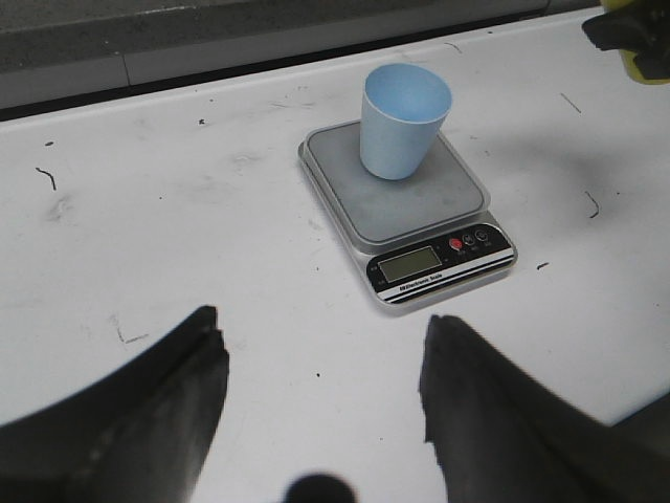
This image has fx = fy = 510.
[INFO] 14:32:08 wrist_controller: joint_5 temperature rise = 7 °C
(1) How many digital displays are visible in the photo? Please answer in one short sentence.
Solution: There is one digital display visible.
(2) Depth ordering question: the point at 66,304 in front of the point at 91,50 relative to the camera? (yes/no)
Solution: yes
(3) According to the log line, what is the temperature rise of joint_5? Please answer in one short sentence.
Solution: The temperature rise of joint_5 is 7 °C.
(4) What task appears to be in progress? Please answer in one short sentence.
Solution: The task appears to involve weighing an object or moving it on or off a weighing device.
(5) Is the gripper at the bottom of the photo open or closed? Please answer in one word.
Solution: Open
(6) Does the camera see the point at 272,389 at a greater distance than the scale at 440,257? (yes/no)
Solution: no
